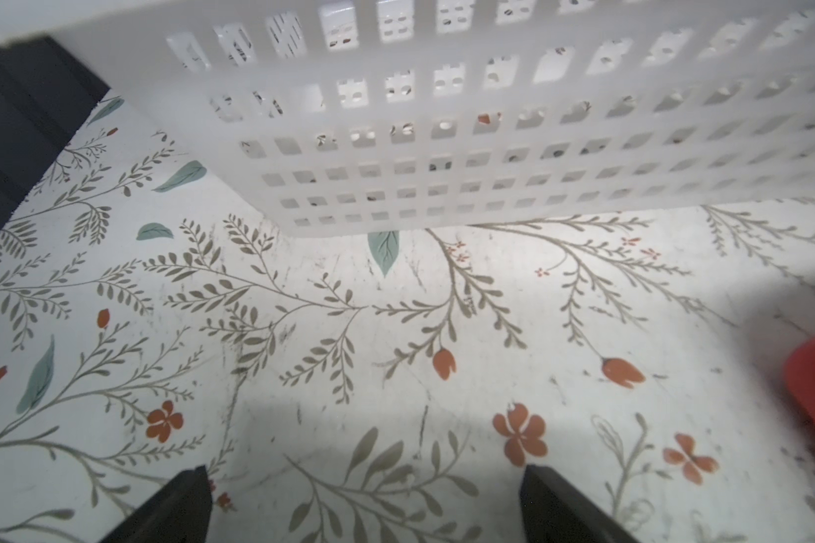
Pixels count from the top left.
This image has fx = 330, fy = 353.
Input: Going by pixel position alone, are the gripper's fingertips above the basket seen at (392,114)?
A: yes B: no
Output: B: no
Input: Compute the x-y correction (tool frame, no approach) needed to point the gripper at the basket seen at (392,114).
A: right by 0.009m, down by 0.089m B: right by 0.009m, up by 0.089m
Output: B: right by 0.009m, up by 0.089m
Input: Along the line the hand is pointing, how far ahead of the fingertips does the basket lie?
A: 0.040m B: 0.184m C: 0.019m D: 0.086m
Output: A: 0.040m
